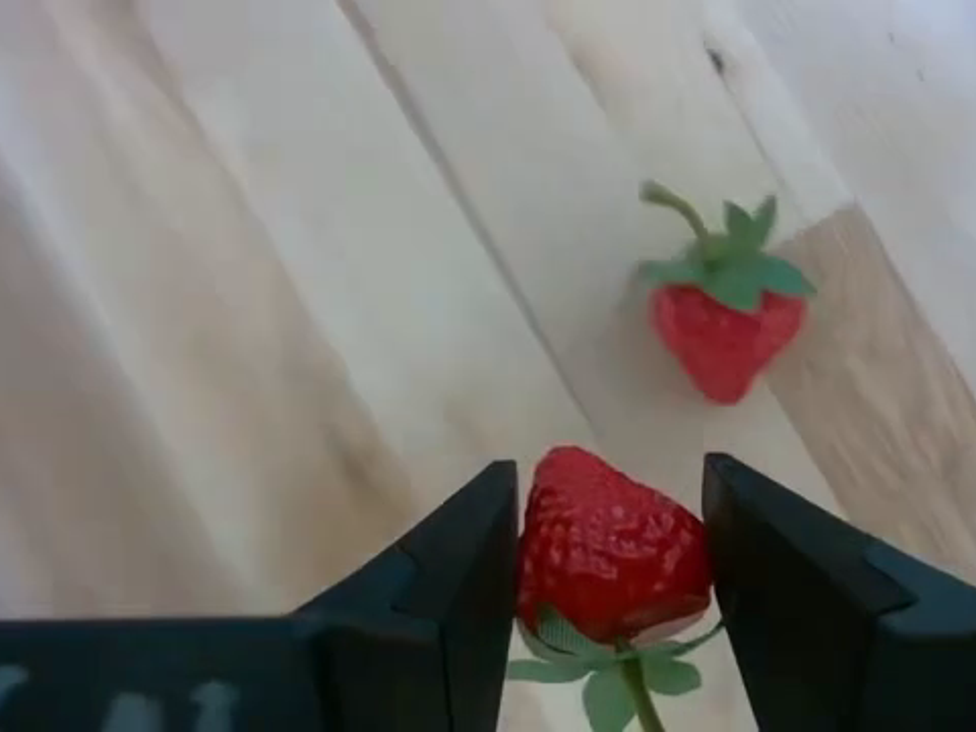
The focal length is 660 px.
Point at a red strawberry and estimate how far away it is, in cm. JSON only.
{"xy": [611, 550], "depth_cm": 9.2}
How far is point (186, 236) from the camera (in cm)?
15.5
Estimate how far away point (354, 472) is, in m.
0.154
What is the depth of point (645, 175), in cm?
16.6
